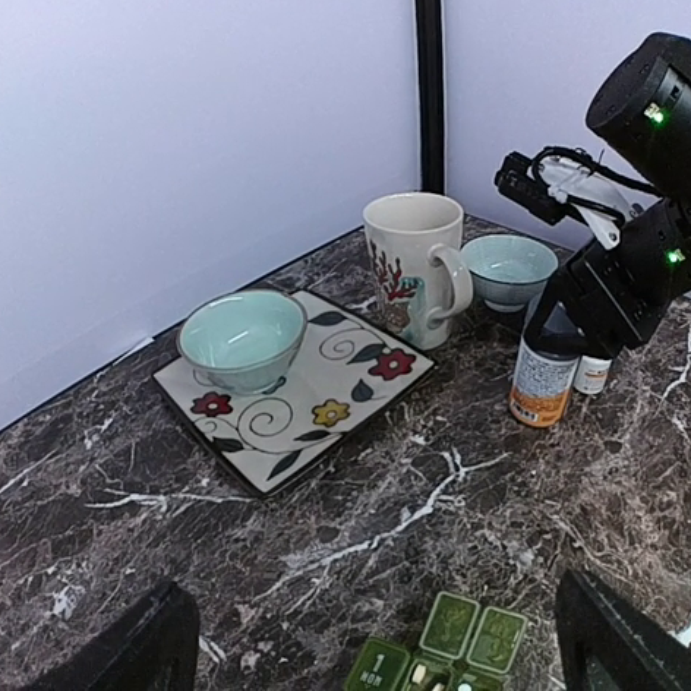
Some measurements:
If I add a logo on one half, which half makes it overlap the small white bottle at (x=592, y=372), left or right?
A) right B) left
A
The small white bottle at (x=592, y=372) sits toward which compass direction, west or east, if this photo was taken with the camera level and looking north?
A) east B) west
A
